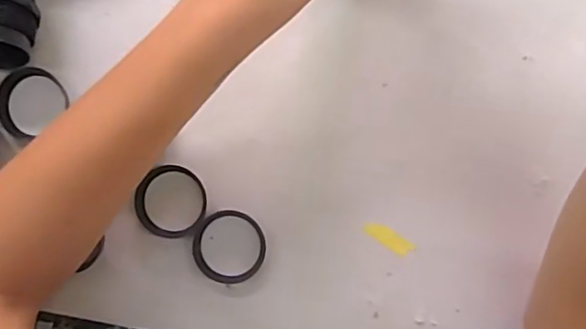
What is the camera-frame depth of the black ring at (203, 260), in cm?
34.9
